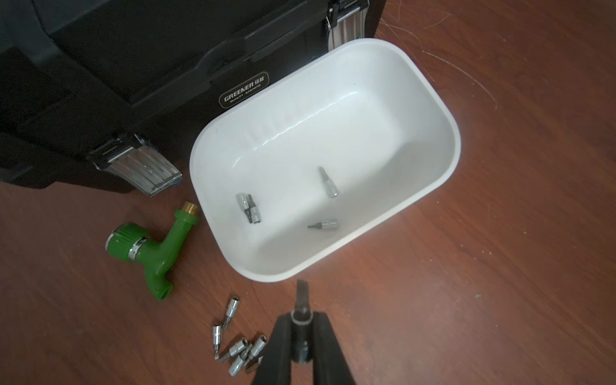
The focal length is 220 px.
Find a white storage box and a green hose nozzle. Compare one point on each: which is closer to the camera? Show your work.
White storage box: at (356, 115), depth ≈ 27.8 cm
Green hose nozzle: at (129, 245), depth ≈ 24.3 cm
Comparison: 24.3 < 27.8
Closer: green hose nozzle
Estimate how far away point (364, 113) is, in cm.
27.8
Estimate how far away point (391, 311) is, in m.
0.24
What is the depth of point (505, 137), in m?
0.26
